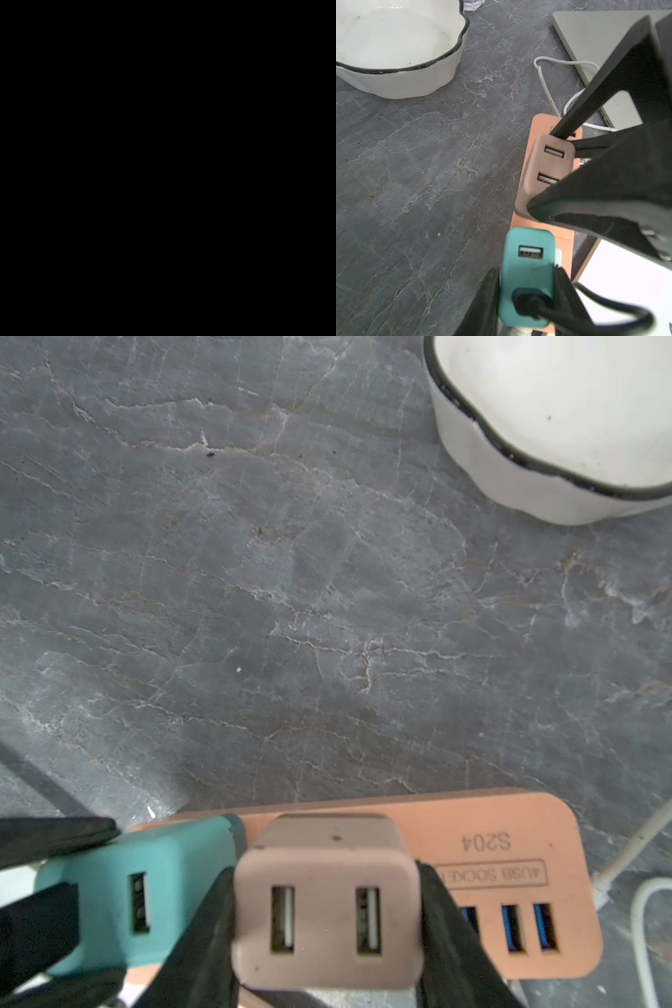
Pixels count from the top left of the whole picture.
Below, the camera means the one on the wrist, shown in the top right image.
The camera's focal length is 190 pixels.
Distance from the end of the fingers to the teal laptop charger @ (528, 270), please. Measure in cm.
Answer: 0.9 cm
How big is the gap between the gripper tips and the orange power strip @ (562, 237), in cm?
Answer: 5.3 cm
